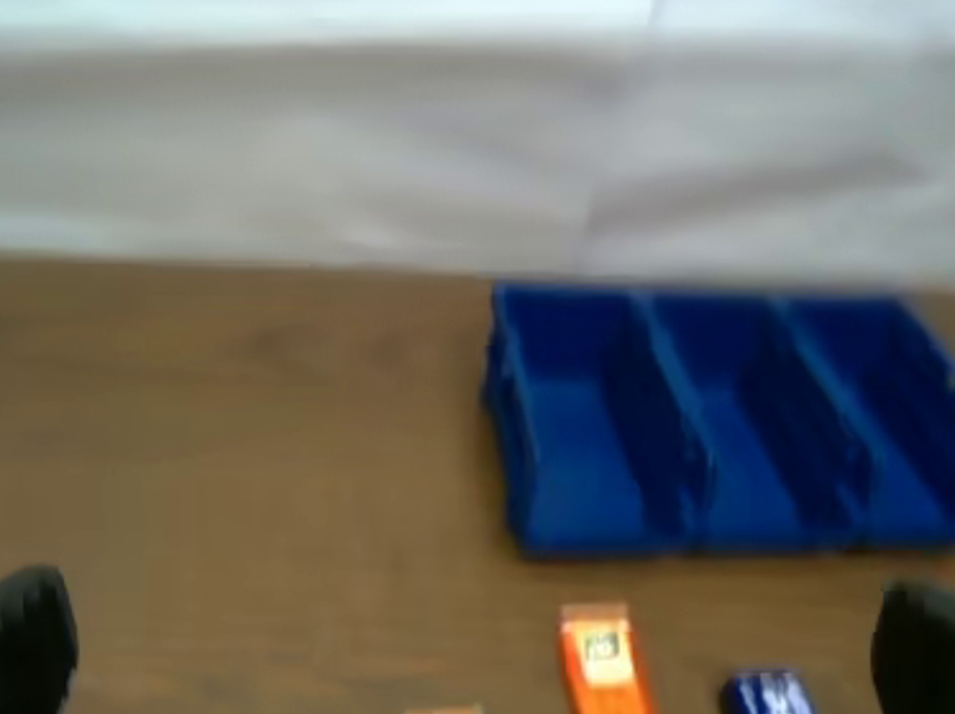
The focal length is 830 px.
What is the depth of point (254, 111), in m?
0.573
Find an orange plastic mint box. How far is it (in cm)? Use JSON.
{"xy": [595, 630], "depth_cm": 42.5}
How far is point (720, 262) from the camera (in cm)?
69.2
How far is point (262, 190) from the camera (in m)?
0.613
